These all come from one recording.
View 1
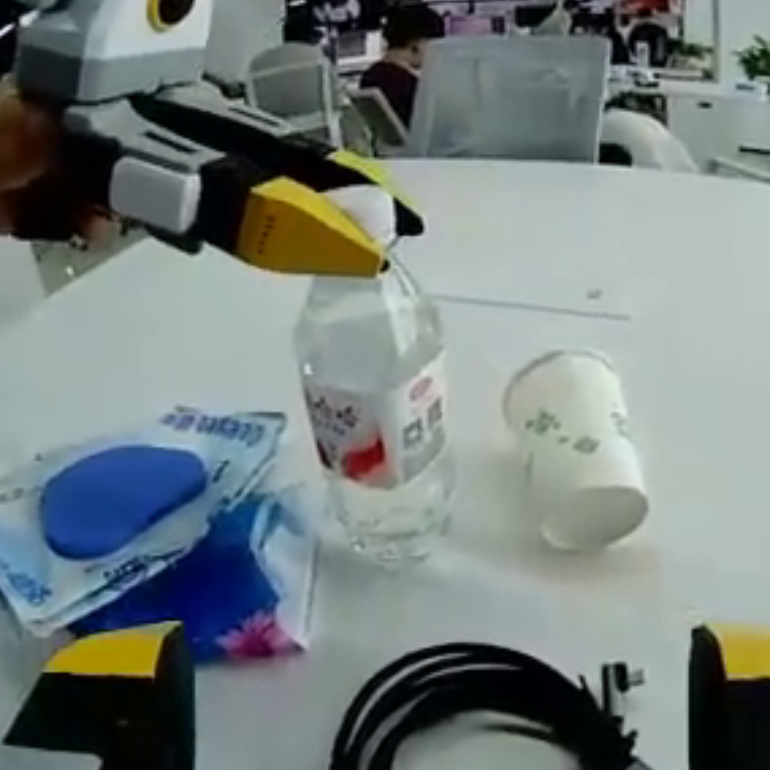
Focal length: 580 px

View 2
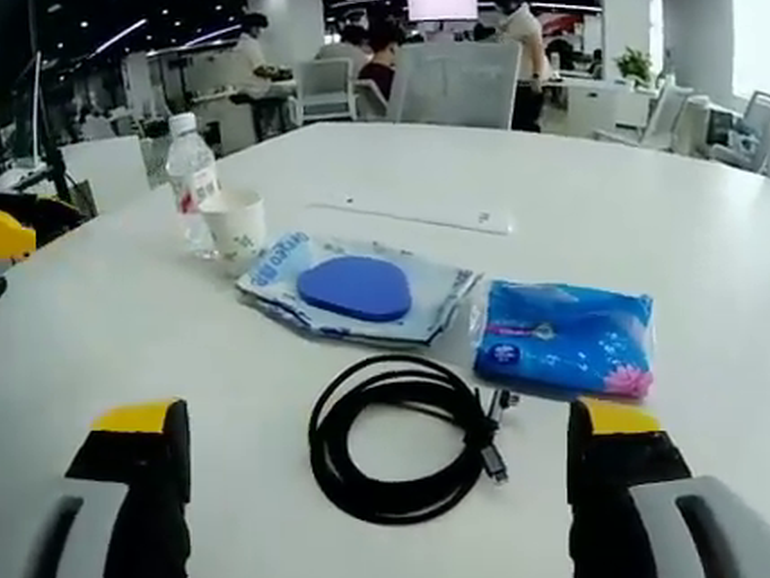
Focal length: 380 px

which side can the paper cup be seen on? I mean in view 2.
Left
